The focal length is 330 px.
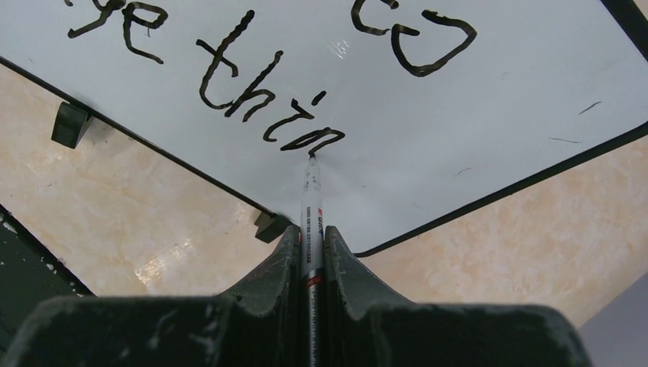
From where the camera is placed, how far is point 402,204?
20.3 cm

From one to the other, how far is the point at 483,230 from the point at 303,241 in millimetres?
290

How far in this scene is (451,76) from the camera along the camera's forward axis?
0.445ft

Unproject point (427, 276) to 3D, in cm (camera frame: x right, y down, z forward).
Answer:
(10.5, 9.2, 33.5)

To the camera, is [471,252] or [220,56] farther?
[471,252]

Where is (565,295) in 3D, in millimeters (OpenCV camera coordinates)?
(301, 137, 406)

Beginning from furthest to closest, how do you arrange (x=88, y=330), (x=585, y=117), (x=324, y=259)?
(x=585, y=117), (x=324, y=259), (x=88, y=330)

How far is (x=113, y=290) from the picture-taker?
24.9 cm

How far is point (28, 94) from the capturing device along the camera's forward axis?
209 millimetres

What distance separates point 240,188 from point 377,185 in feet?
0.311

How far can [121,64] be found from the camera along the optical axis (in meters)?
0.172

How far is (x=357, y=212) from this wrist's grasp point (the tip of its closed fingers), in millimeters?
75

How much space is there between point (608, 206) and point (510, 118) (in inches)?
14.52

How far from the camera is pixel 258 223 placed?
268 mm

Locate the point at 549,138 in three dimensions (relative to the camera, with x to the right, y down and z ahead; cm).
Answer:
(10.0, -2.1, 14.5)

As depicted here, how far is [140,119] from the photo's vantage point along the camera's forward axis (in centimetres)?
19.8

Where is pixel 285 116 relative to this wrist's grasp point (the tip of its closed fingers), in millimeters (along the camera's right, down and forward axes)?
(-16, -57, 24)

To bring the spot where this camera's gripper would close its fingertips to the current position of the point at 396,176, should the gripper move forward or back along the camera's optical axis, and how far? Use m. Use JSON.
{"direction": "forward", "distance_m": 0.037}

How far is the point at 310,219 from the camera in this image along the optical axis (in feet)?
0.443

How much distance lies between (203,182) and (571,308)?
46.5cm

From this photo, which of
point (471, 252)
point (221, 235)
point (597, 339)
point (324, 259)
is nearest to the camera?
point (324, 259)

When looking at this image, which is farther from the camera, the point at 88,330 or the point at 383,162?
the point at 383,162

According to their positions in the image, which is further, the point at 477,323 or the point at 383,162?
the point at 383,162

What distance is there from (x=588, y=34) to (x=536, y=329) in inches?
5.02

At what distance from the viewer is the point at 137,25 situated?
0.153 meters

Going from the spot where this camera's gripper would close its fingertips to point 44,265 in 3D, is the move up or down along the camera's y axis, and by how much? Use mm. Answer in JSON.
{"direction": "down", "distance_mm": 36}

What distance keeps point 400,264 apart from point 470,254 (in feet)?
0.274
